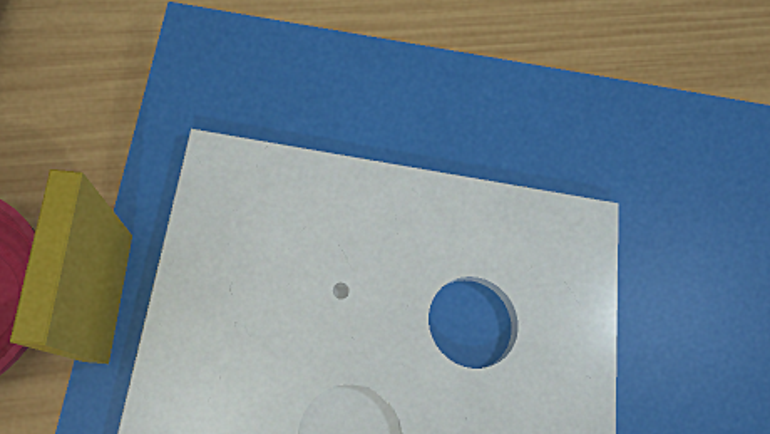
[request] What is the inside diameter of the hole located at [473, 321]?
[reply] 4.1 cm.
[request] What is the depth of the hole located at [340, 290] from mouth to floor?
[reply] 0.5 cm.
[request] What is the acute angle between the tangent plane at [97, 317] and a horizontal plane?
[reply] 90°.
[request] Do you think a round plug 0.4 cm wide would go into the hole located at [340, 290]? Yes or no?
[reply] Yes.
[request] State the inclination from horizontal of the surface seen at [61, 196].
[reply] 0°.
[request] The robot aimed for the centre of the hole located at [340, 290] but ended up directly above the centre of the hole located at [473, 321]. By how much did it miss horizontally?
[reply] 6.1 cm.
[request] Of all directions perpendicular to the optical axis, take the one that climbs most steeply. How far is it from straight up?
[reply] 71°.
